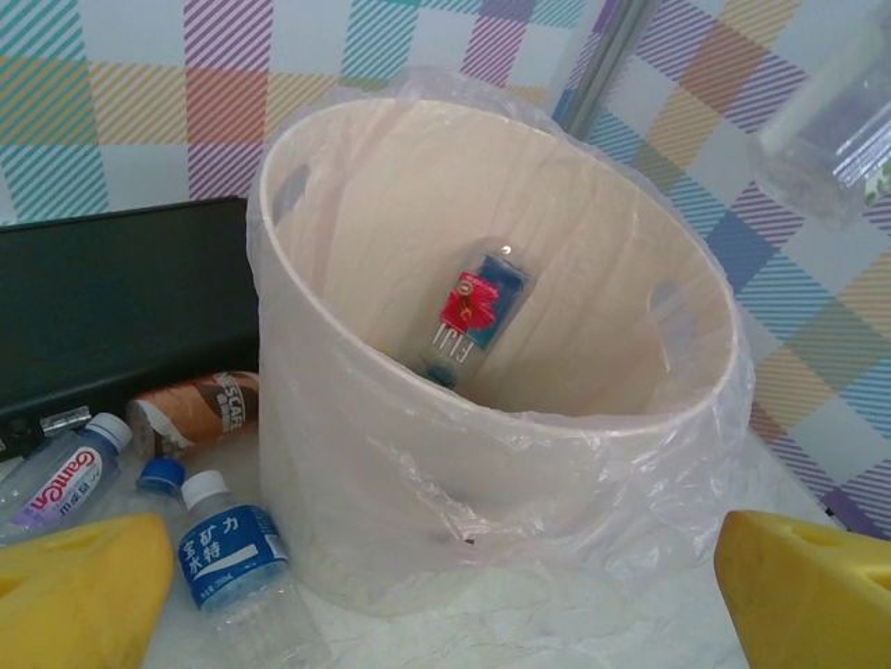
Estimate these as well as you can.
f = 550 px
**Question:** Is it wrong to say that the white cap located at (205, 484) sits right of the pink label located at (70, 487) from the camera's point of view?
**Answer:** no

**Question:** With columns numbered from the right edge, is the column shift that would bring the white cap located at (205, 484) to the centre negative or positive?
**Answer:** negative

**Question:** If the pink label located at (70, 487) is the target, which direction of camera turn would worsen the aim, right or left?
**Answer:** right

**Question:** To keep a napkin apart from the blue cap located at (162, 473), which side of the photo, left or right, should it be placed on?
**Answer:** right

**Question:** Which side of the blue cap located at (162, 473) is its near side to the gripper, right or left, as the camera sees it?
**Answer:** right

